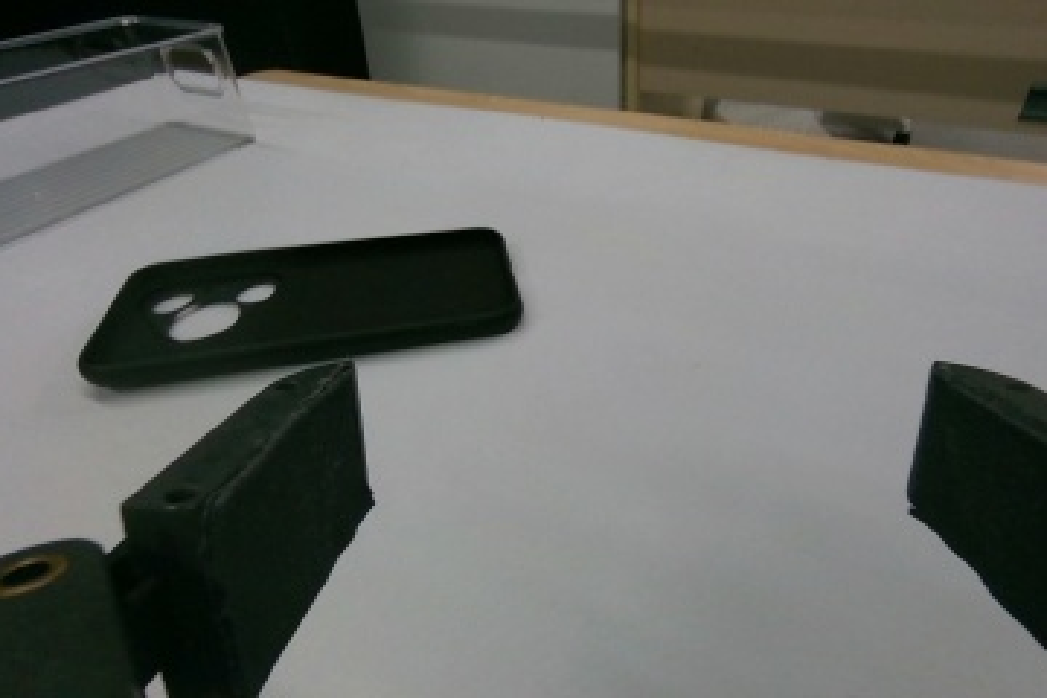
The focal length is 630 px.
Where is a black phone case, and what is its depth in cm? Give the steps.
Location: (382, 295)
Edges: (95, 332), (509, 273)
Size in the image = √((509 − 95)² + (332 − 273)²) = 418 px
Physical size ≈ 17.2 cm
Distance from the camera = focal length × physical size / size in the image = 630 × 17.2 / 418 = 25.9 cm
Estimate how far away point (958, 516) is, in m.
0.085
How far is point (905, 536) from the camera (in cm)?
17.3
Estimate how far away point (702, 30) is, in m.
1.347
